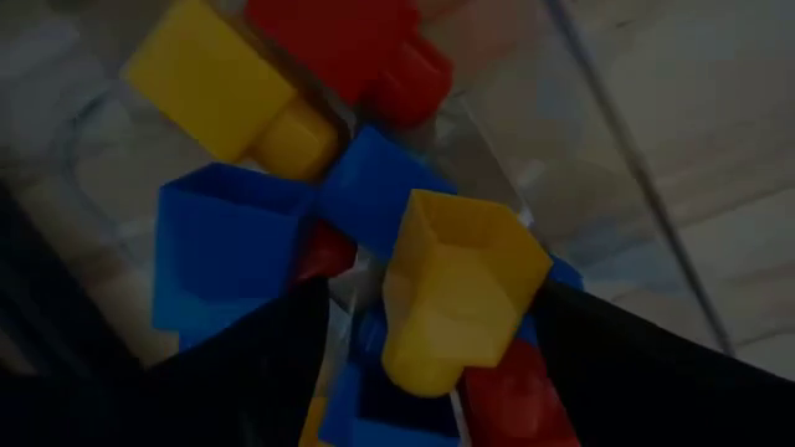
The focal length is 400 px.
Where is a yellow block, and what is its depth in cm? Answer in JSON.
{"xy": [470, 265], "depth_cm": 9.4}
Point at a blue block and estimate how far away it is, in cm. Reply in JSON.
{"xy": [377, 174], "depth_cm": 11.9}
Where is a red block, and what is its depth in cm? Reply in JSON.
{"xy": [354, 41], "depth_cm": 10.6}
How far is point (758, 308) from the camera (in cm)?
18.1
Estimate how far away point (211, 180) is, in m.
0.10
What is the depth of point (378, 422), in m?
0.11
